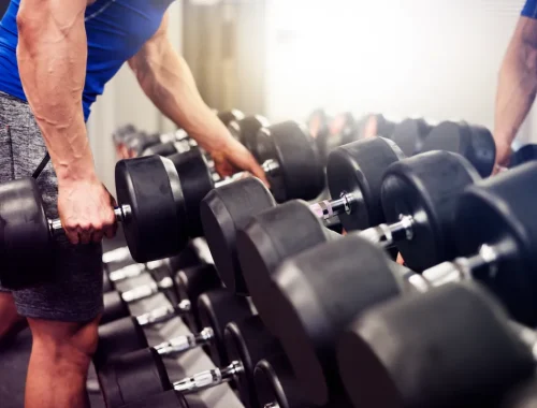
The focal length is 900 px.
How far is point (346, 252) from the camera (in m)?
1.002
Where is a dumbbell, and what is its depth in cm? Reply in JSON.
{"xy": [202, 319], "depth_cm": 164.4}
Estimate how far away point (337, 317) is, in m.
0.978
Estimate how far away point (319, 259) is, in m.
0.999
